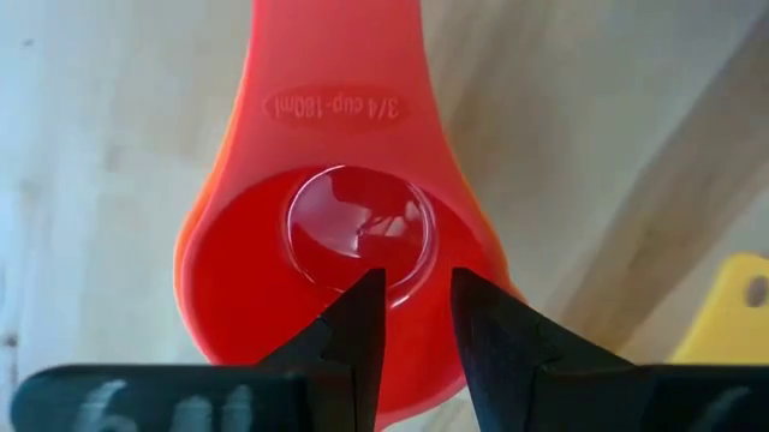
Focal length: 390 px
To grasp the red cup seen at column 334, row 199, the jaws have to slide left.
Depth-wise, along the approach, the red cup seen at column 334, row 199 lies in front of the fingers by 1.1 in.
